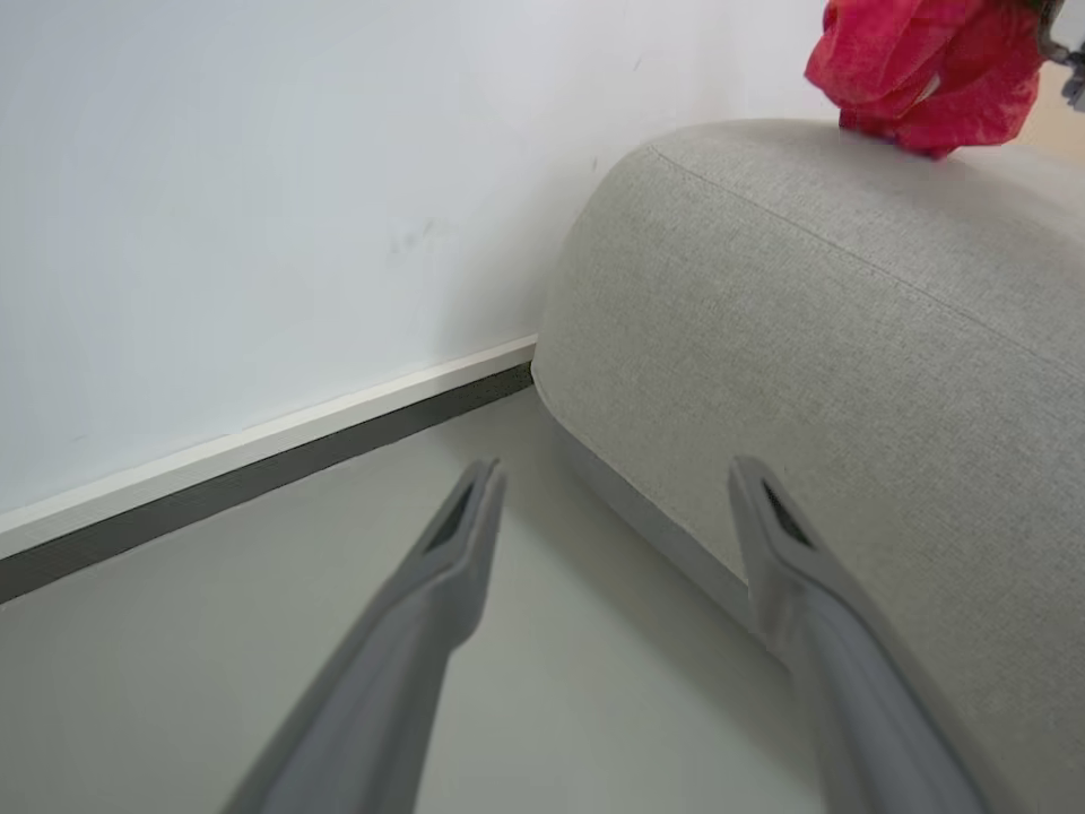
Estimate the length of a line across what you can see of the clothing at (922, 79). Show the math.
Actual size ≈ 13.6 cm
Edge pixels: (808, 79), (1038, 79)
Size in the image = 1038 − 808 = 230 px
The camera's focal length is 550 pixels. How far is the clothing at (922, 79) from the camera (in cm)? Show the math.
Depth = focal length × actual size ÷ size in the image = 550 × 13.6 ÷ 230 = 32.5 cm
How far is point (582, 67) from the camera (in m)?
0.447
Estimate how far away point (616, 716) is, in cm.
40.3
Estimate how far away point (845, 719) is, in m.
0.062
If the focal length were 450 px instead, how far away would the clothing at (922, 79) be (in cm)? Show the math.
Depth = focal length × actual size ÷ size in the image = 450 × 13.6 ÷ 230 = 26.6 cm
